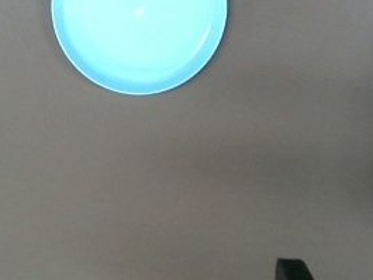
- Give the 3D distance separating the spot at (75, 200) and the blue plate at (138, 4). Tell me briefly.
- Straight line: 9.2 inches.
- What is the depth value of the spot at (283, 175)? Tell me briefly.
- Around 25.2 inches.
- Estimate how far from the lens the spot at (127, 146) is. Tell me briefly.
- 24.4 inches or so.
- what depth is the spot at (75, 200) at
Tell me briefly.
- Roughly 24.8 inches.
